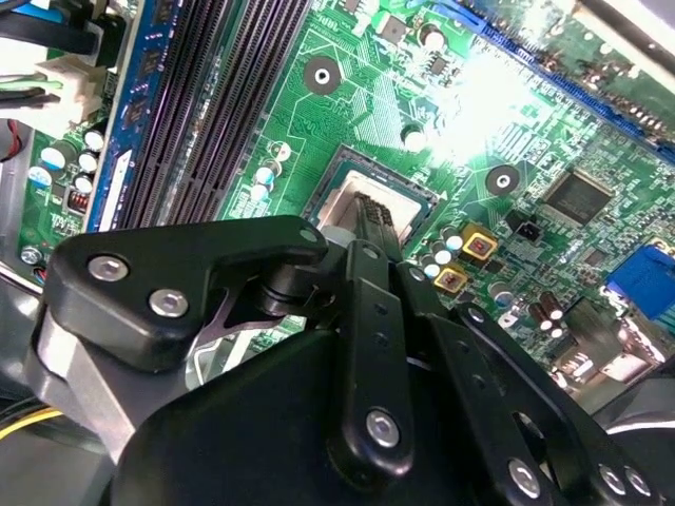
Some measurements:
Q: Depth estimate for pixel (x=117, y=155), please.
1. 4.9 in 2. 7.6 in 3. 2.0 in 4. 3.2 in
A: 1
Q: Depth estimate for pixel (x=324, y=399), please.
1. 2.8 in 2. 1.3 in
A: 1
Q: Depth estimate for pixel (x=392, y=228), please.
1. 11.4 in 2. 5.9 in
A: 2
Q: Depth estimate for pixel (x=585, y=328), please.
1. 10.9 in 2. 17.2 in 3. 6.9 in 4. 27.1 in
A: 3
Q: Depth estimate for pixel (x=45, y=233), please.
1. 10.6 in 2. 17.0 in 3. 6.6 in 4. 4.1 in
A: 3
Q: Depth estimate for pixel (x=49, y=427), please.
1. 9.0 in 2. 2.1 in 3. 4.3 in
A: 1
